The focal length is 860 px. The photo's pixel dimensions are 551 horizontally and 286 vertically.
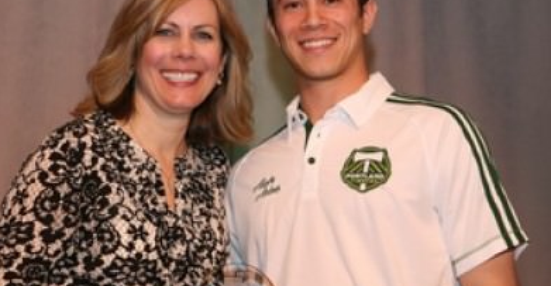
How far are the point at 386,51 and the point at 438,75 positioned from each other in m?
0.19

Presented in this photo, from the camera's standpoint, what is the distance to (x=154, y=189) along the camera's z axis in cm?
177

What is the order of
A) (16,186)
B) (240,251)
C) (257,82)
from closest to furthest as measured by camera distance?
(16,186) < (240,251) < (257,82)

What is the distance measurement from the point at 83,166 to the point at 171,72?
1.01 feet

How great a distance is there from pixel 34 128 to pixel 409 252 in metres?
1.24

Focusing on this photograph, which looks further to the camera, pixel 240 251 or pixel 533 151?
pixel 533 151

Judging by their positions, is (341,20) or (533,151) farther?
(533,151)

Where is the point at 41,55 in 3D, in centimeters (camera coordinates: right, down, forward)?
(-68, -26, 249)

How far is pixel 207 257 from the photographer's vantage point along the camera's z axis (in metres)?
1.81

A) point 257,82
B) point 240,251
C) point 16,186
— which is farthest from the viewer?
point 257,82

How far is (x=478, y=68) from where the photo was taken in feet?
9.06

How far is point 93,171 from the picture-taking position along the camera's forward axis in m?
1.70

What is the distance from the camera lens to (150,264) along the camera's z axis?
167 centimetres

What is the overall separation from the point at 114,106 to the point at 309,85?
442 millimetres

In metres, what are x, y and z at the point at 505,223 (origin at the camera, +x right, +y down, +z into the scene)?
(0.45, 0.16, 1.69)

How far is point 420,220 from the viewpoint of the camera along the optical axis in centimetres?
175

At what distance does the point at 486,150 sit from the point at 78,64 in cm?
128

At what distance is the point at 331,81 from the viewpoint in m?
1.93

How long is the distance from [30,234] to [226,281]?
0.39m

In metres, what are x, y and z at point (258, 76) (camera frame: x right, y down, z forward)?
(-0.05, -0.21, 2.66)

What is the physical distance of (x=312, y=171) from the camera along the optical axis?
5.99 feet

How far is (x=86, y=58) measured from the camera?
2.52 meters

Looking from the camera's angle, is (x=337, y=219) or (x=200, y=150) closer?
(x=337, y=219)
